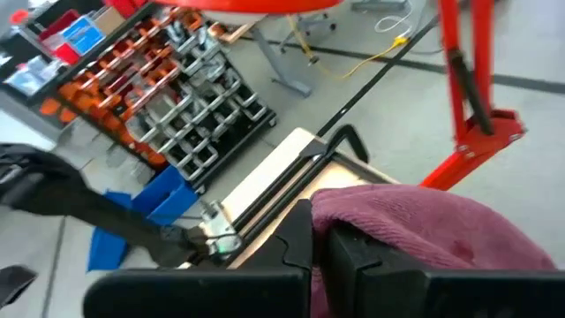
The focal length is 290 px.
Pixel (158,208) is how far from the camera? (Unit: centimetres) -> 232.1
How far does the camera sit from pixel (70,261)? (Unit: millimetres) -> 3047
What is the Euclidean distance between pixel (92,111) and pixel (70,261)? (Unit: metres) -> 1.796
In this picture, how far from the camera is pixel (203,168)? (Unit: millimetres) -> 2371
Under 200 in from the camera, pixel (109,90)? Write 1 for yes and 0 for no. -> 1
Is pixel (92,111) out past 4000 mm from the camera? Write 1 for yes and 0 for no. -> 0
